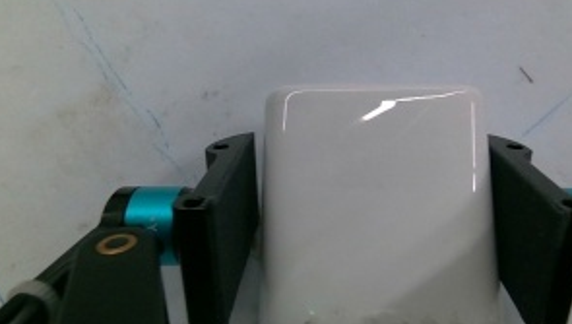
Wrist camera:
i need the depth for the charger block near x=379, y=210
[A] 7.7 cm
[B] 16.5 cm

A

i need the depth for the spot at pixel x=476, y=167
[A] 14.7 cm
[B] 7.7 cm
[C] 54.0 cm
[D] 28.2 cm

B

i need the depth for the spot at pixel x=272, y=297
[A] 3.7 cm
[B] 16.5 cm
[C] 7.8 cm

C

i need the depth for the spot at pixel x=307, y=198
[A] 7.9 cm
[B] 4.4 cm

A

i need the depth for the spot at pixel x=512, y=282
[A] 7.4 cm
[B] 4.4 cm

A

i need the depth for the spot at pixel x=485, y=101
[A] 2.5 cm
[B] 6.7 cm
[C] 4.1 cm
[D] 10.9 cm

D

